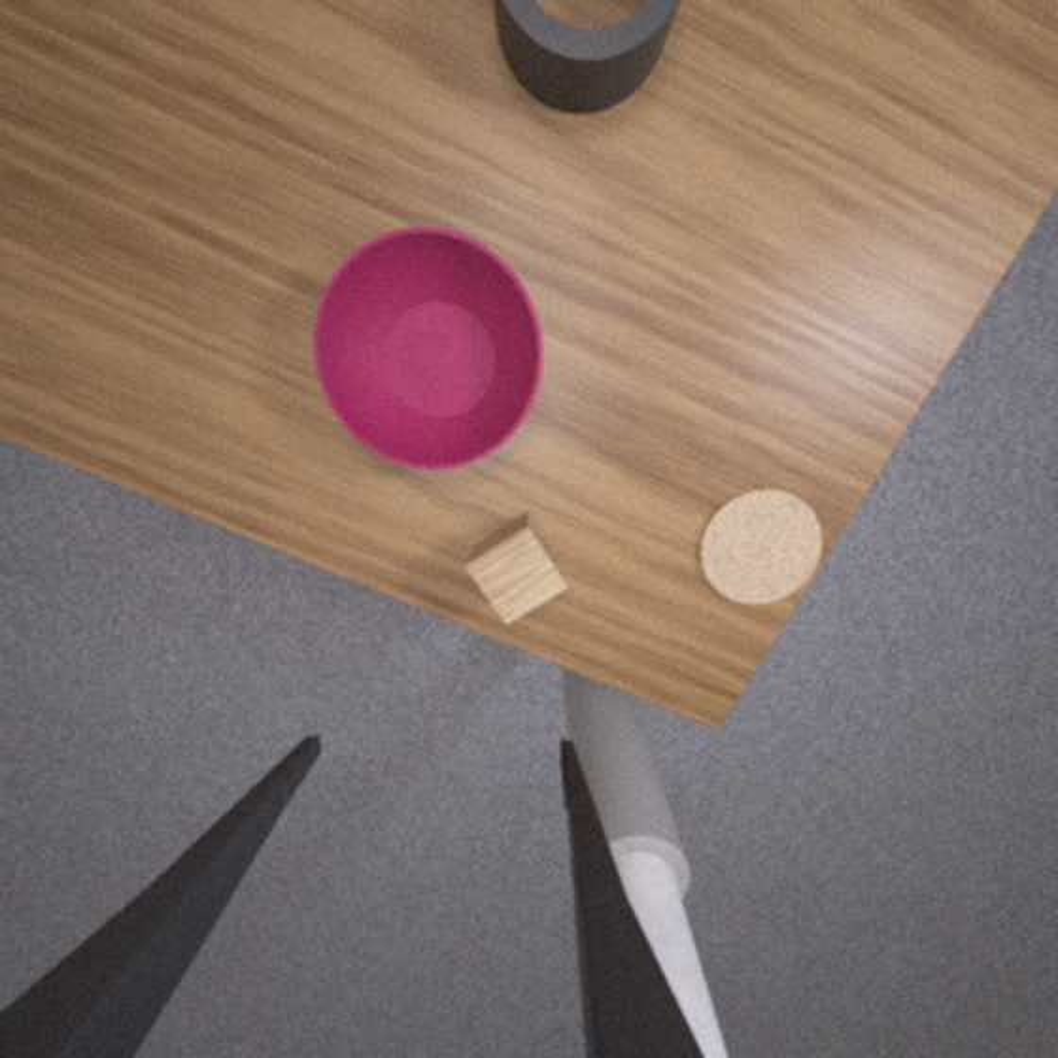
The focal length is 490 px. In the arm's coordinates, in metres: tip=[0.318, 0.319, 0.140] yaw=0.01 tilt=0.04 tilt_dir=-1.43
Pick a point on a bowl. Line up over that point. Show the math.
Bowl: at (427, 348)
Going straight down, the gripper lands at: (489, 563)
Error right in the picture ≈ -0.043 m
Error up in the picture ≈ 0.134 m
Picture right, in the arm's axes = (cos(yaw), sin(yaw)) = (cos(0.01), sin(0.01)) = (1.000, 0.010)
Picture up, in the arm's axes = (-sin(yaw), cos(yaw)) = (-0.010, 1.000)
Move = error right × picture right + error up × picture up = -0.043 × (1.000, 0.010) + 0.134 × (-0.010, 1.000) = (-0.044, 0.134) m
Goal = tip + move = (0.318, 0.319) + (-0.044, 0.134) = (0.274, 0.453) m
Distance to move = √((-0.044)² + 0.134²) = 0.141 m
Lined up already (within 0.02 m)? 0.141 ≥ 0.02, so no
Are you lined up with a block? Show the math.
Block: at (516, 567)
Going straight down, the gripper lands at: (489, 563)
Error right in the picture ≈ 0.018 m
Error up in the picture ≈ -0.003 m
Picture right, in the arm's axes = (cos(yaw), sin(yaw)) = (cos(0.01), sin(0.01)) = (1.000, 0.010)
Picture up, in the arm's axes = (-sin(yaw), cos(yaw)) = (-0.010, 1.000)
Move = error right × picture right + error up × picture up = 0.018 × (1.000, 0.010) + (-0.003) × (-0.010, 1.000) = (0.018, -0.003) m
Goal = tip + move = (0.318, 0.319) + (0.018, -0.003) = (0.336, 0.316) m
Distance to move = √(0.018² + (-0.003)²) = 0.018 m
Lined up (within 0.02 m)? 0.018 < 0.02, so yes
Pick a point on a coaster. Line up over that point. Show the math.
Coaster: at (760, 546)
Going straight down, the gripper lands at: (489, 563)
Error right in the picture ≈ 0.193 m
Error up in the picture ≈ -0.001 m
Picture right, in the arm's axes = (cos(yaw), sin(yaw)) = (cos(0.01), sin(0.01)) = (1.000, 0.010)
Picture up, in the arm's axes = (-sin(yaw), cos(yaw)) = (-0.010, 1.000)
Move = error right × picture right + error up × picture up = 0.193 × (1.000, 0.010) + (-0.001) × (-0.010, 1.000) = (0.193, 0.001) m
Goal = tip + move = (0.318, 0.319) + (0.193, 0.001) = (0.511, 0.320) m
Distance to move = √(0.193² + 0.001²) = 0.193 m
Lined up already (within 0.02 m)? 0.193 ≥ 0.02, so no
